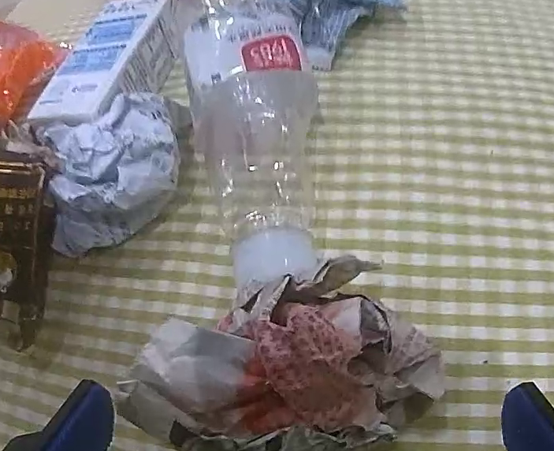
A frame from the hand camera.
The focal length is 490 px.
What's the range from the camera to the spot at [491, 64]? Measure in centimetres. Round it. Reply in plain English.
24 centimeters.
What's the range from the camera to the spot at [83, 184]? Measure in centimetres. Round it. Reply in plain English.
20 centimeters.
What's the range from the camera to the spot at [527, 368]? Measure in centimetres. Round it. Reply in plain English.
16 centimeters.
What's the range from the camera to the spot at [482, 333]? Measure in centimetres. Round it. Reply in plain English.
17 centimeters.
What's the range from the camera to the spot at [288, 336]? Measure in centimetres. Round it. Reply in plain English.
11 centimeters.
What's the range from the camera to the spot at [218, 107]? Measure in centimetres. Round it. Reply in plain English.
20 centimeters.
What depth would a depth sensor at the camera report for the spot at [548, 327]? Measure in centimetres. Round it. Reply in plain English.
Depth: 16 centimeters.
